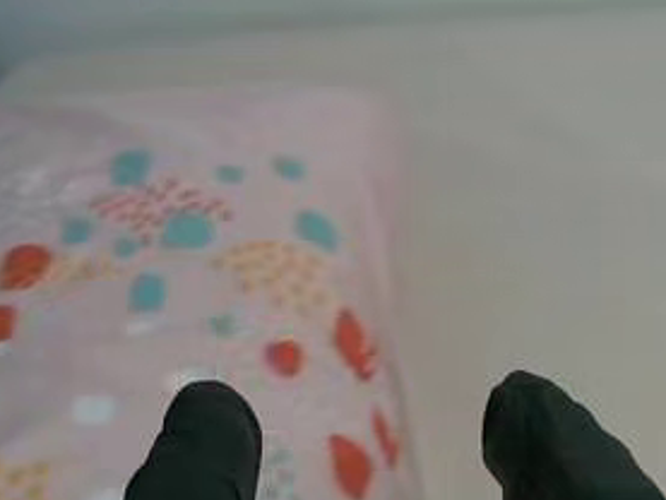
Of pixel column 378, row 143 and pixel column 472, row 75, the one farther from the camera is pixel column 472, row 75.
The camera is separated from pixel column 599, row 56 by 86.8 cm.
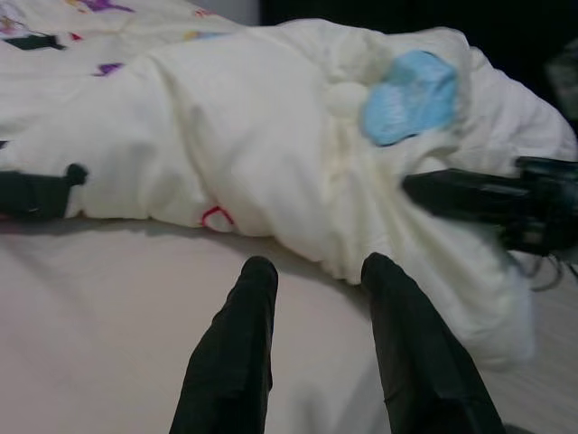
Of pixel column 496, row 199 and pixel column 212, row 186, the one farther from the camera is pixel column 212, row 186.
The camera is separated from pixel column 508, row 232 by 24.9 cm.
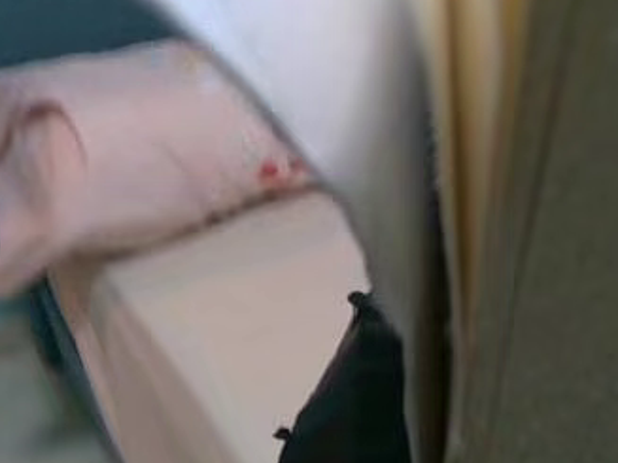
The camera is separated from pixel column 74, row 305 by 88.0 cm.
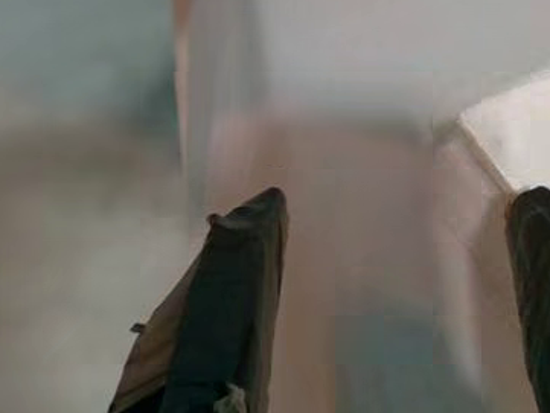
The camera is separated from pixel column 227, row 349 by 7.2 cm.
